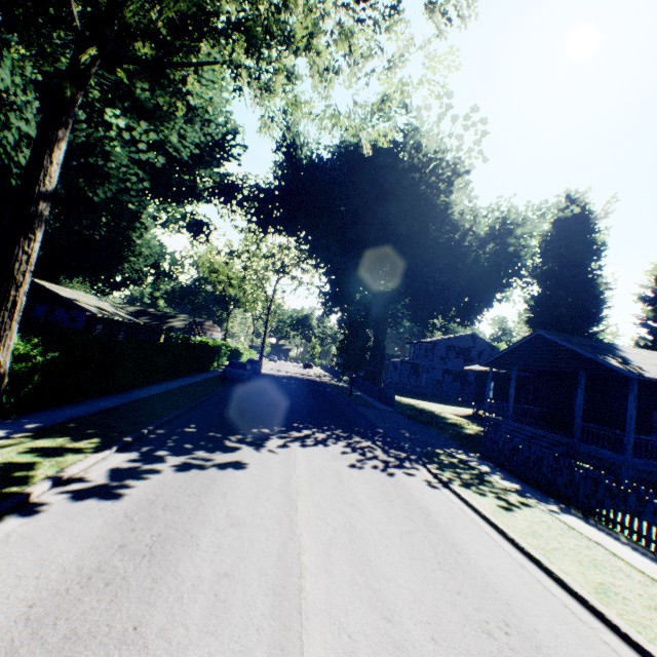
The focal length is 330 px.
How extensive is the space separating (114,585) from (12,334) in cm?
438

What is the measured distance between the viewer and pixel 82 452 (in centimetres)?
728

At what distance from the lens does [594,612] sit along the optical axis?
4.84 metres

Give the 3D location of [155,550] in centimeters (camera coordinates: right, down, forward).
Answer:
(-242, 311, 459)

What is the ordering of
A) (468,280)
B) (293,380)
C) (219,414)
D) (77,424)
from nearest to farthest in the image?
(77,424) < (219,414) < (468,280) < (293,380)

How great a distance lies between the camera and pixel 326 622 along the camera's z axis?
3840 millimetres

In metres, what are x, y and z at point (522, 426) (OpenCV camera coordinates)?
(11.49, 5.82, 19.50)

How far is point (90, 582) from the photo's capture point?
3.85 m

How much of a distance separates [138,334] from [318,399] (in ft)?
102

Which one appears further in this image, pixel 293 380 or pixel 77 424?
pixel 293 380

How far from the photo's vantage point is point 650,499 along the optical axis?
7.50 metres

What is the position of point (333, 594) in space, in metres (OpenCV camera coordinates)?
(0.06, 3.49, 4.31)

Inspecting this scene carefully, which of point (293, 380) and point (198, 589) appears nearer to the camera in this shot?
point (198, 589)

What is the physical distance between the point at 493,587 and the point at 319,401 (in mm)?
18013

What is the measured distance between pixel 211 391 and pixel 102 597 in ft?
51.5

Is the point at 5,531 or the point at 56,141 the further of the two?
the point at 56,141

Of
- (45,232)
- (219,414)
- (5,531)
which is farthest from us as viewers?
(45,232)

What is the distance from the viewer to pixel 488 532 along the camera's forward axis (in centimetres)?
697

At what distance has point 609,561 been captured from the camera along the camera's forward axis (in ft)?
20.8

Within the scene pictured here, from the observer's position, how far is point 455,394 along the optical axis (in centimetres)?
4331

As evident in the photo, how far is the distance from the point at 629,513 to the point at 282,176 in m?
35.9

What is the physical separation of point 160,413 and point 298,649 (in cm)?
1023

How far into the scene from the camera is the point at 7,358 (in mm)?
5508
